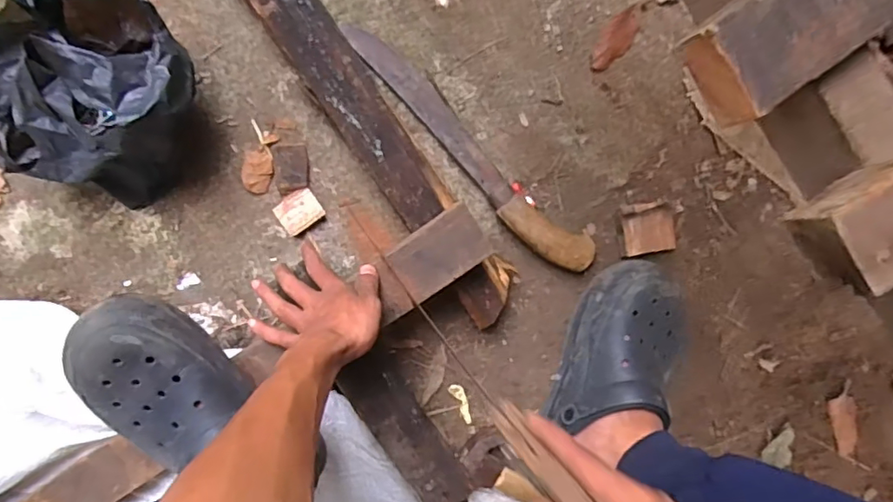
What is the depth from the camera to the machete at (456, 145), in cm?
59.7
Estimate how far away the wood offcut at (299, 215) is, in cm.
60.2
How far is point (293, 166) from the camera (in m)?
0.582
